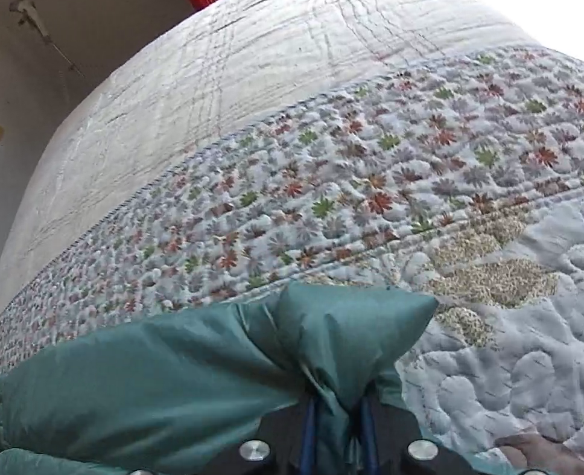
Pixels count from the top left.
pixel x=561, y=141 distance from viewpoint: 17 centimeters
real distance pixel x=248, y=201 to pixel x=452, y=101: 15 centimeters
pixel x=507, y=133 depth estimate: 19 centimeters
nearer to lens (pixel x=205, y=436 / pixel x=38, y=140): Pixel x=205, y=436
distance camera to pixel x=452, y=101: 22 centimeters
